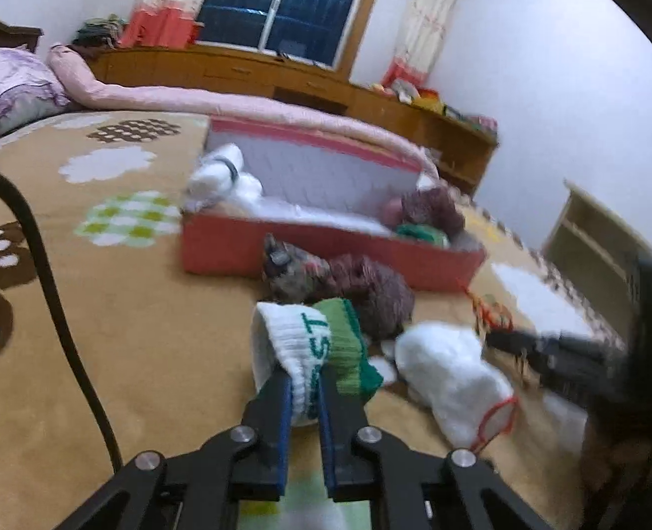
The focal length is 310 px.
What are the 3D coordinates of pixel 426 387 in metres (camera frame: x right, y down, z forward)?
(0.060, 0.069, 0.159)

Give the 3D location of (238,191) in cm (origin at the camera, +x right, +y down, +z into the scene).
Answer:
(-7.2, -6.3, 24.5)

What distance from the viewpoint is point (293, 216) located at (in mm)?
331

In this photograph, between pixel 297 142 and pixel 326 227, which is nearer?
pixel 326 227

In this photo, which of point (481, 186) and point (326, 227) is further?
point (481, 186)

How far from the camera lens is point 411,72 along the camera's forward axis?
2352mm

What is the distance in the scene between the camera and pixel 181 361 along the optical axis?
0.14 metres

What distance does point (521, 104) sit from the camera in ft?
5.06

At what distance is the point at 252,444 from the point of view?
0.217 ft

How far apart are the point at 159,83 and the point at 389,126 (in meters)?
1.74

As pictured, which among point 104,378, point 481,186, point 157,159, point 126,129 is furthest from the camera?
point 481,186

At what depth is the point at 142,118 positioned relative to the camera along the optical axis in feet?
2.13

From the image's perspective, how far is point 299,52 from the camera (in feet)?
7.50

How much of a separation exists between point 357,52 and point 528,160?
1737 mm

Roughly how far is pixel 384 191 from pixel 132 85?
2.23 m

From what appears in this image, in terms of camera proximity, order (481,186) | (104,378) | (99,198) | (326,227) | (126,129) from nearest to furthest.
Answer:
(104,378)
(326,227)
(99,198)
(126,129)
(481,186)

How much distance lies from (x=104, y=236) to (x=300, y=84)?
2.24 meters

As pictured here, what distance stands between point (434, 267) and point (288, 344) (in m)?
0.19

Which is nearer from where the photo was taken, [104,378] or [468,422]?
[104,378]

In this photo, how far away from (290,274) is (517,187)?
198.3 cm

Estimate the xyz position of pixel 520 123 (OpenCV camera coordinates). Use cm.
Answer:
(130.8, -97.2, 157.4)

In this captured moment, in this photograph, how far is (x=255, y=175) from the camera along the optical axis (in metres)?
0.33

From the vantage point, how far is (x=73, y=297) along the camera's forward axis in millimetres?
145
